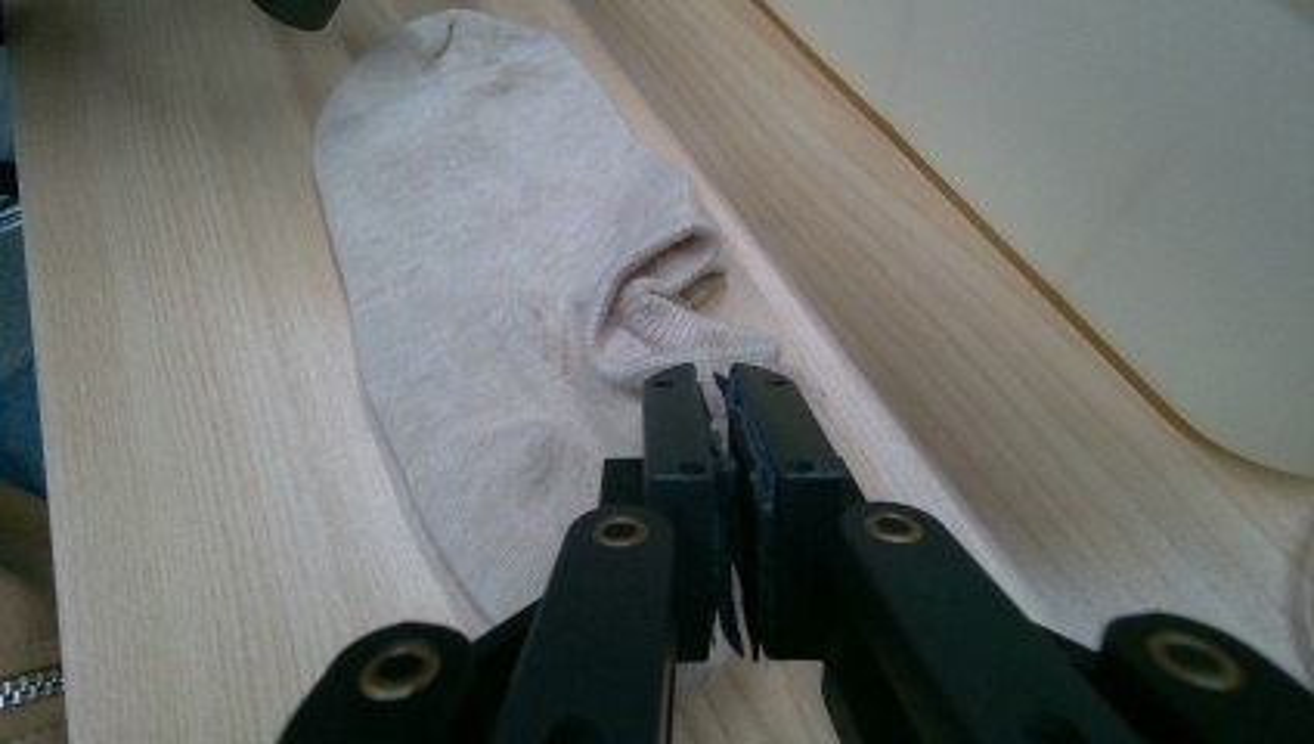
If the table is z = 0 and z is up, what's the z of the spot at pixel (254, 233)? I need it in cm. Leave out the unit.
0.0
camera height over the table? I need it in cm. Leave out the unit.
13.2
